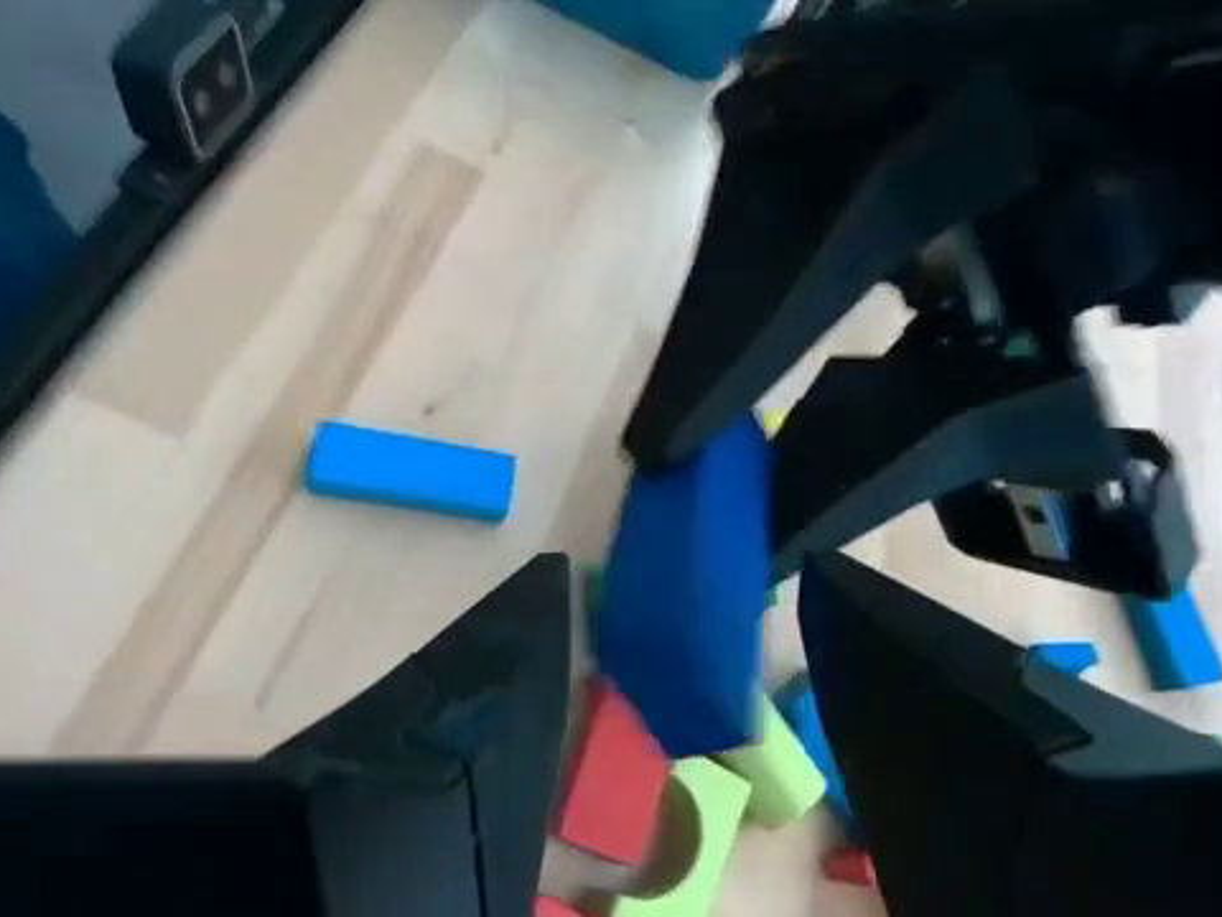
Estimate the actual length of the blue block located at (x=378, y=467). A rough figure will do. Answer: Looks like 75 millimetres.
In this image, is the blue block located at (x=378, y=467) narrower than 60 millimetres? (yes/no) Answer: Yes.
